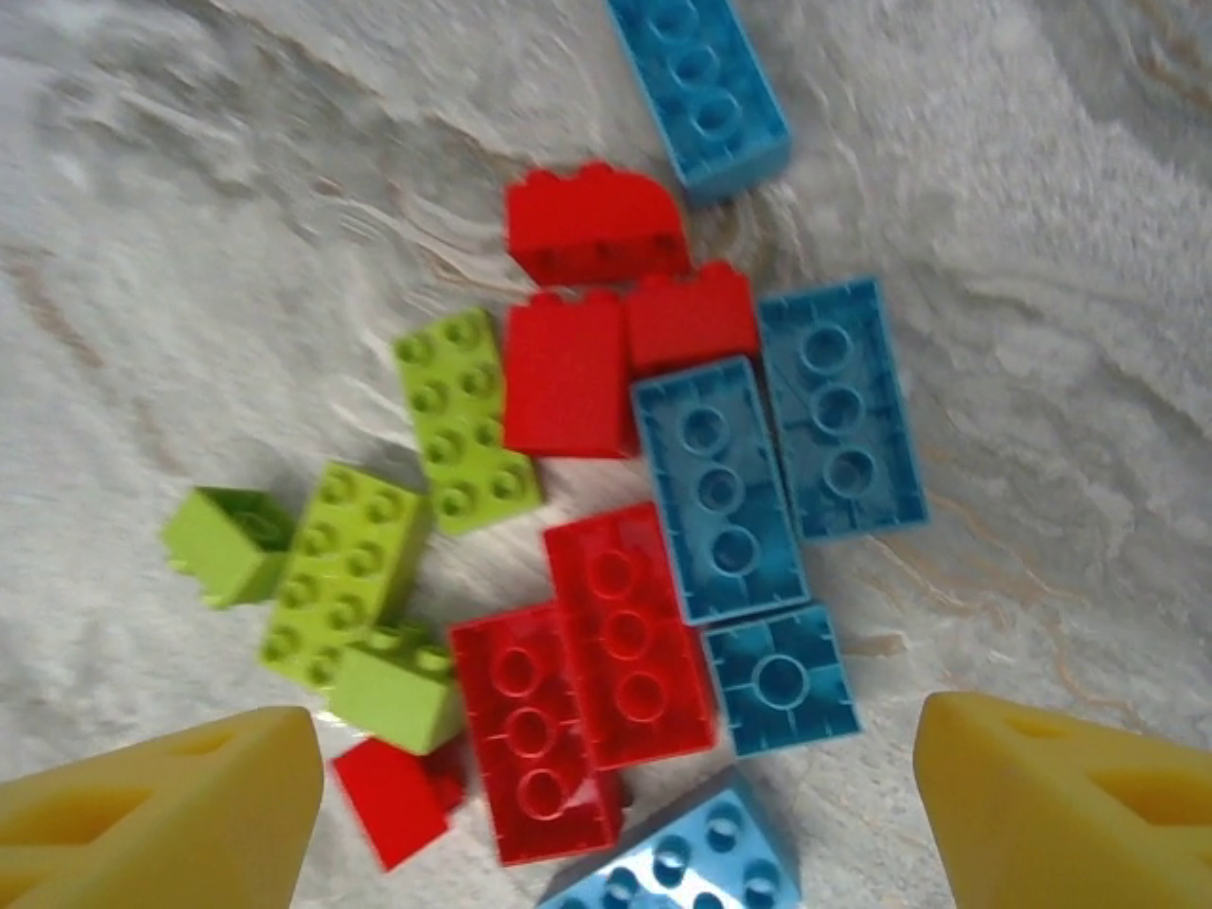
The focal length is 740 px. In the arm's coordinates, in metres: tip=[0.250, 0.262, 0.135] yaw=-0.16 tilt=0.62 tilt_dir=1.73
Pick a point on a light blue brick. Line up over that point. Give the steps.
Light blue brick: pixel (853, 472)
Spot straight below the gripper: (700, 648)
Gap right in the picture ~ 0.041 m
Gap up in the picture ~ 0.043 m
Picture right, in the arm's axes = (cos(yaw), sin(yaw)) = (cos(-0.16), sin(-0.16)) = (0.987, -0.159)
Picture up, in the arm's axes = (-sin(yaw), cos(yaw)) = (0.159, 0.987)
Move = gap right * picture right + gap up * picture up = 0.041 * (0.987, -0.159) + 0.043 * (0.159, 0.987) = (0.047, 0.036) m
Target = tip + move = (0.250, 0.262) + (0.047, 0.036) = (0.297, 0.298) m
Length of the move = sqrt(0.047**2 + 0.036**2) = 0.059 m
Lined up before moving (within 0.02 m)? 0.059 >= 0.02, so no
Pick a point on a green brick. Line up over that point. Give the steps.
Green brick: pixel (485, 483)
Spot straight below the gripper: (700, 648)
Gap right in the picture ~ -0.060 m
Gap up in the picture ~ 0.046 m
Picture right, in the arm's axes = (cos(yaw), sin(yaw)) = (cos(-0.16), sin(-0.16)) = (0.987, -0.159)
Picture up, in the arm's axes = (-sin(yaw), cos(yaw)) = (0.159, 0.987)
Move = gap right * picture right + gap up * picture up = -0.060 * (0.987, -0.159) + 0.046 * (0.159, 0.987) = (-0.052, 0.055) m
Target = tip + move = (0.250, 0.262) + (-0.052, 0.055) = (0.198, 0.317) m
Length of the move = sqrt((-0.052)**2 + 0.055**2) = 0.076 m
Lined up before moving (within 0.02 m)? 0.076 >= 0.02, so no
